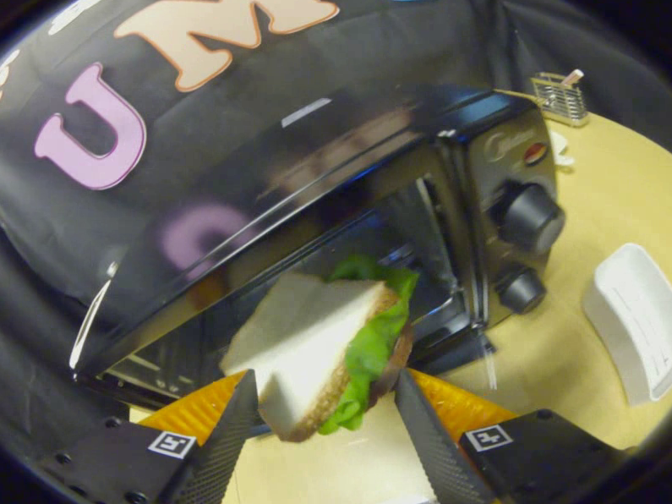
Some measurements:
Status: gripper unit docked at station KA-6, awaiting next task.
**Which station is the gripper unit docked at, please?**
Station KA-6.

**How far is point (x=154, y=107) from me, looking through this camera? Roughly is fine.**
0.37 m

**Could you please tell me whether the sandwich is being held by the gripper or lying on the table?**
The sandwich is being held between the gripper's fingers.

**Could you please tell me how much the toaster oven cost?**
I'm sorry, but the photo doesn't show what the toaster oven cost.

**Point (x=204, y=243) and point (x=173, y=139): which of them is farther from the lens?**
point (x=173, y=139)

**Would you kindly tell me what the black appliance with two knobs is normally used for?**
Toasting, baking or heating food.

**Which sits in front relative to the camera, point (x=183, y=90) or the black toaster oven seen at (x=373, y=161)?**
the black toaster oven seen at (x=373, y=161)

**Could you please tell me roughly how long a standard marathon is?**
About 42.2 kilometres.

